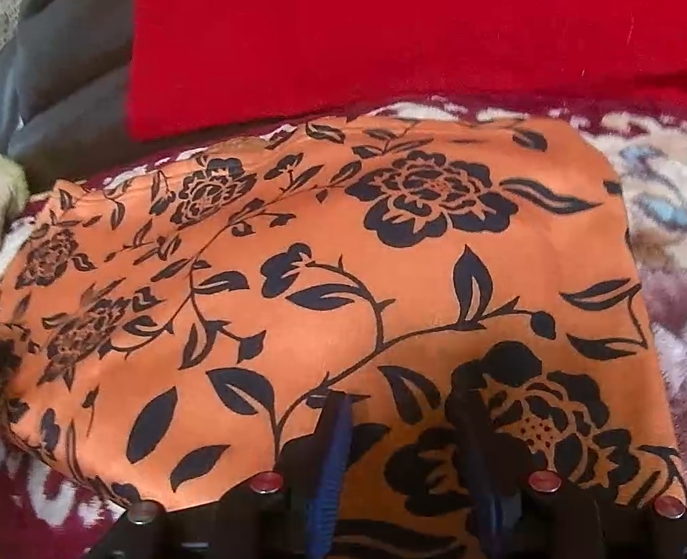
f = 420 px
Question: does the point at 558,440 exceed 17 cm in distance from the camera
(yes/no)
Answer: No.

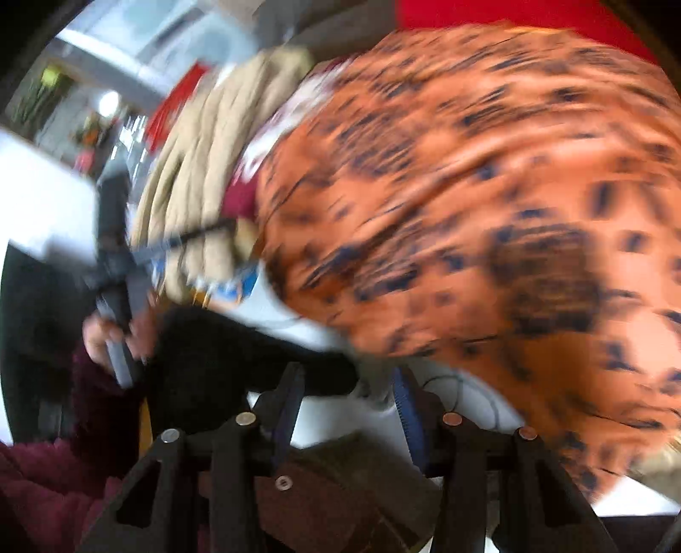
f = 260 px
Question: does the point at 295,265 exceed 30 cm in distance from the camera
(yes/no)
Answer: No.

